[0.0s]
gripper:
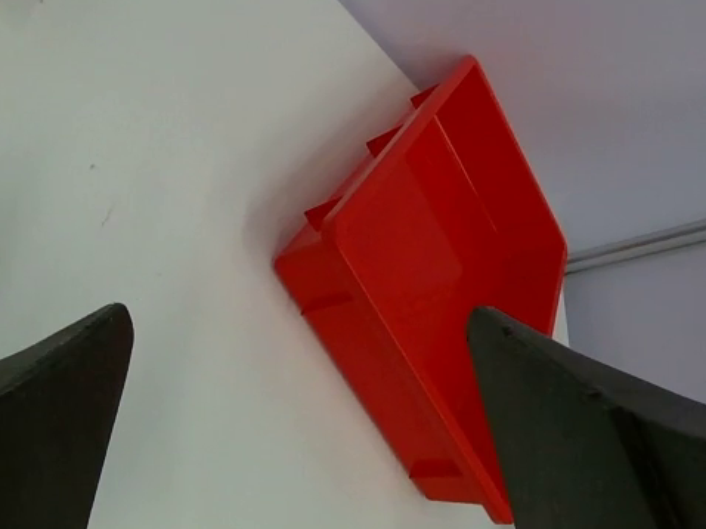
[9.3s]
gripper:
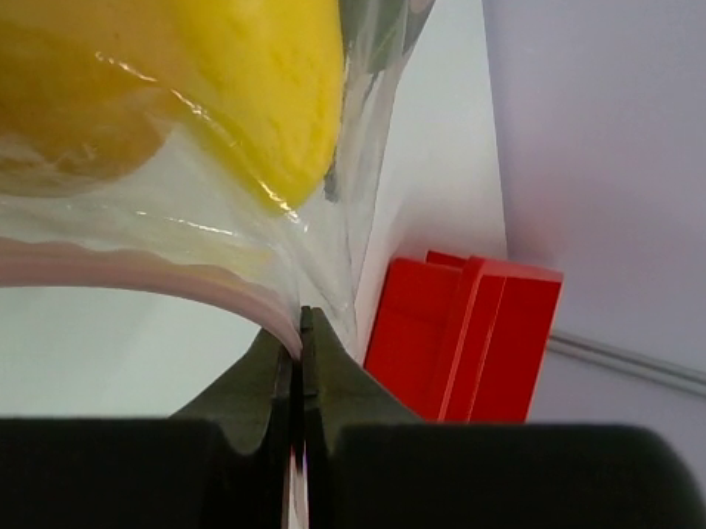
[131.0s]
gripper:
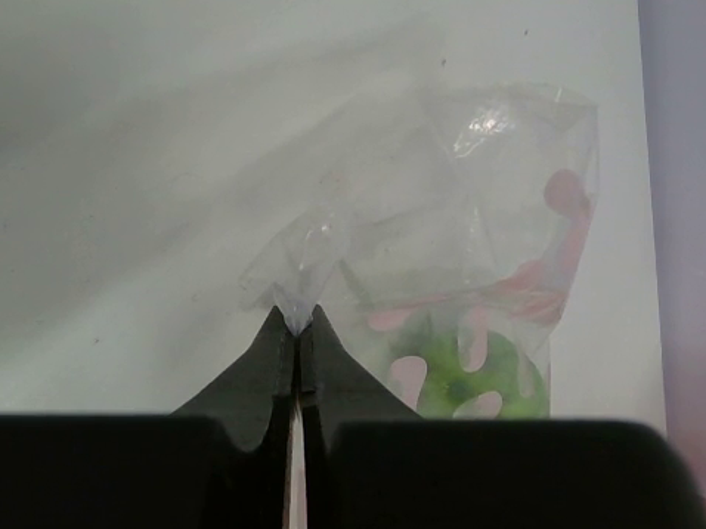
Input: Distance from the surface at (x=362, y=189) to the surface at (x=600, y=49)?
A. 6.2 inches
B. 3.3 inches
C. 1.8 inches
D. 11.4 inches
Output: D
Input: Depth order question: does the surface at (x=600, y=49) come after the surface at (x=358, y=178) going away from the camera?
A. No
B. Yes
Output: B
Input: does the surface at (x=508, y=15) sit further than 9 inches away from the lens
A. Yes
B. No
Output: A
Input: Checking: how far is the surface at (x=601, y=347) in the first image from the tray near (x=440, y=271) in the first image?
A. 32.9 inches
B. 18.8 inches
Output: B
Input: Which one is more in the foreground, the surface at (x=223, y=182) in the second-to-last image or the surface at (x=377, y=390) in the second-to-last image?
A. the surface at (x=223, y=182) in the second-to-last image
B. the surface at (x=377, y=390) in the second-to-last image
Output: B
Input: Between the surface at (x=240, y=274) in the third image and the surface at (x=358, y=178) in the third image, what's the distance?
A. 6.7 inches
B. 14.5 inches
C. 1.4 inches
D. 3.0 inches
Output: D
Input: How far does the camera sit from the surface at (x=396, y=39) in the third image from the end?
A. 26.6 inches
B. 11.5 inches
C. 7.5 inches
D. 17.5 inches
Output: A
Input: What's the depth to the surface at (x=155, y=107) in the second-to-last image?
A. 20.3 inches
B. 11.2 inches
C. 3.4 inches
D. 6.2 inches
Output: D
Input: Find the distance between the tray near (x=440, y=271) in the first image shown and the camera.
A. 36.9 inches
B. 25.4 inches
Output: B
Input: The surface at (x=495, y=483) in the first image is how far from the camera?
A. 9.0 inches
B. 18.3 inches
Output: B
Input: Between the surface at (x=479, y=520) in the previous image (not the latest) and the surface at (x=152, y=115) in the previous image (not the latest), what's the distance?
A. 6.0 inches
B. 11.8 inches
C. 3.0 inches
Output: A
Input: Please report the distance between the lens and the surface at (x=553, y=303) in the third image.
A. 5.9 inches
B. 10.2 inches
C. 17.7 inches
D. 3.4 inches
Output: C
